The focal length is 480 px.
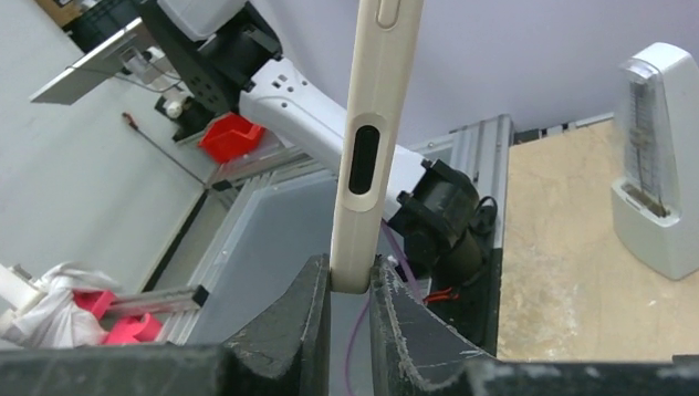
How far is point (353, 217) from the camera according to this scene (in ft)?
0.39

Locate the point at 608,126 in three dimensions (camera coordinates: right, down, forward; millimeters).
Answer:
(339, -93, 621)

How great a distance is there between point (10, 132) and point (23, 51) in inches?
17.28

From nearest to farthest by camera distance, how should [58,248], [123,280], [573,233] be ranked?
[573,233]
[58,248]
[123,280]

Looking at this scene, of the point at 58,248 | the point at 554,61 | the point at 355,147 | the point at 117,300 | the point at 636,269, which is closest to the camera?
the point at 355,147

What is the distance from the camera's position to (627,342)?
0.41 metres

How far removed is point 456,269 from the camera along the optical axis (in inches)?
20.58

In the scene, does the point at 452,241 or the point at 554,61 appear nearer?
the point at 452,241

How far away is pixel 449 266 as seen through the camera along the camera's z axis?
0.52m

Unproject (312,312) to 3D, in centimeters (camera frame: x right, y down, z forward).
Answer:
(-0.7, 2.3, 9.6)

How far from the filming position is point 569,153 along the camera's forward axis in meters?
0.62

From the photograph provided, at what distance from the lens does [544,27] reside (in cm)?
63.8

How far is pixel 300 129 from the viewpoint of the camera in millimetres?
465

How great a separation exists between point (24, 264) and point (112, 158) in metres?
0.73

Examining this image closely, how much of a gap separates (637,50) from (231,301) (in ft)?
2.27

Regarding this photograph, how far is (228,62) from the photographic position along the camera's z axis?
1.506 ft

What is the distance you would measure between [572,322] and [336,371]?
0.872 ft

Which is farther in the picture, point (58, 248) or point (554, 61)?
point (58, 248)

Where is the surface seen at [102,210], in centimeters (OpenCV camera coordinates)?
(-133.5, 6.9, 259.7)

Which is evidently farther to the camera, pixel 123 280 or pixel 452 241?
pixel 123 280

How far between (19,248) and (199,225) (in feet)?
3.33

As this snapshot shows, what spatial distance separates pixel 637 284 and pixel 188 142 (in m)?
1.51

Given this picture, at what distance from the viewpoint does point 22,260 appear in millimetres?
2235
